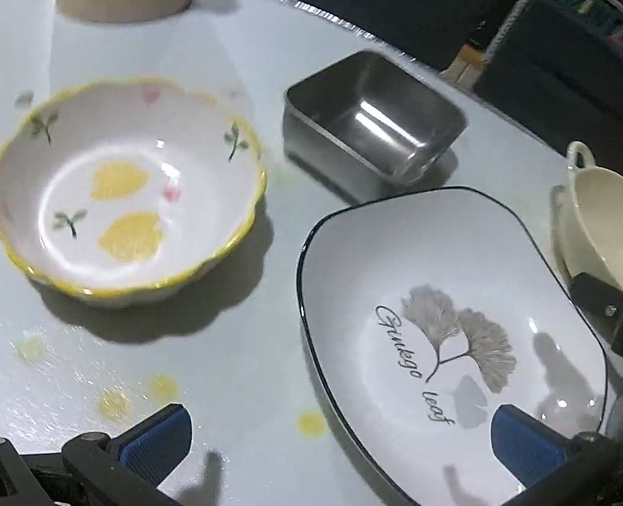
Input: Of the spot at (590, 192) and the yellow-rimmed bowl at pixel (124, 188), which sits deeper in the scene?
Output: spot at (590, 192)
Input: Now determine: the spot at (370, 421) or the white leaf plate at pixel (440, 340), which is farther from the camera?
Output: white leaf plate at pixel (440, 340)
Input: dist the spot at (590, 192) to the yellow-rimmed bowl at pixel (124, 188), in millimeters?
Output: 385
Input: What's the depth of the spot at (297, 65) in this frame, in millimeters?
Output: 384
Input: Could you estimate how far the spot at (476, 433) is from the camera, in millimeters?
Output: 236
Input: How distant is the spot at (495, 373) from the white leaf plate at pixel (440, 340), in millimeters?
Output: 44
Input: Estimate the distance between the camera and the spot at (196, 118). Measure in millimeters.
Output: 264
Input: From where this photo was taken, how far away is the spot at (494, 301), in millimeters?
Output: 298
